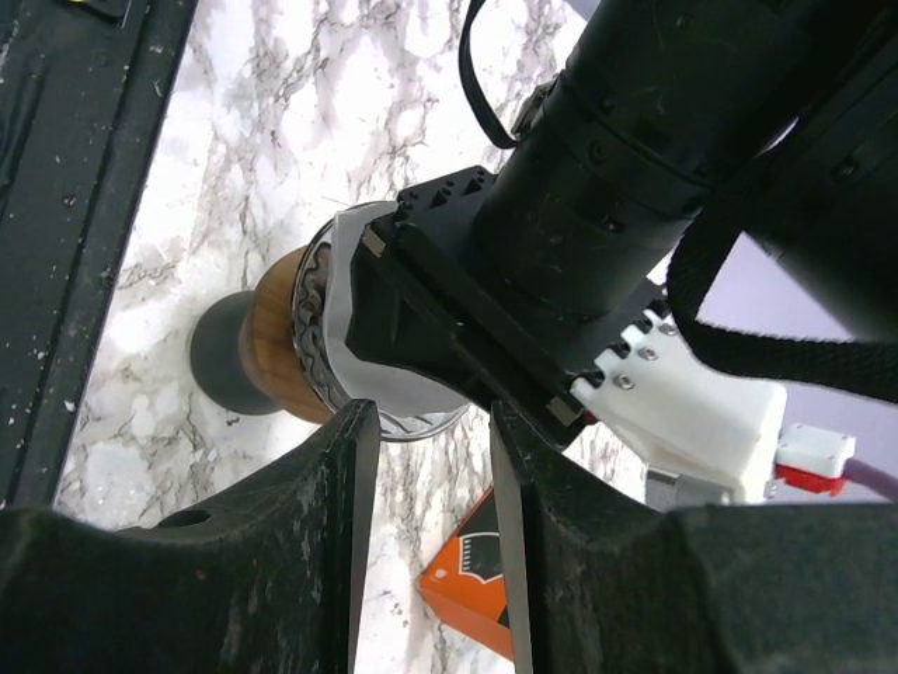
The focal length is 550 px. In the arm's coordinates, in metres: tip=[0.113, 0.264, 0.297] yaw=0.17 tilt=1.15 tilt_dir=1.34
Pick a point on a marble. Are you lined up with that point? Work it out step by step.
Marble: at (313, 108)
Spot straight below the gripper: (168, 415)
Error right in the picture ~ 0.097 m
Error up in the picture ~ 0.251 m
Picture right, in the arm's axes = (cos(yaw), sin(yaw)) = (cos(0.17), sin(0.17)) = (0.986, 0.169)
Picture up, in the arm's axes = (-sin(yaw), cos(yaw)) = (-0.169, 0.986)
Move = error right * picture right + error up * picture up = 0.097 * (0.986, 0.169) + 0.251 * (-0.169, 0.986) = (0.053, 0.264) m
Target = tip + move = (0.113, 0.264) + (0.053, 0.264) = (0.166, 0.528) m
Length of the move = sqrt(0.053**2 + 0.264**2) = 0.269 m
Lined up (within 0.02 m)? 0.269 >= 0.02, so no
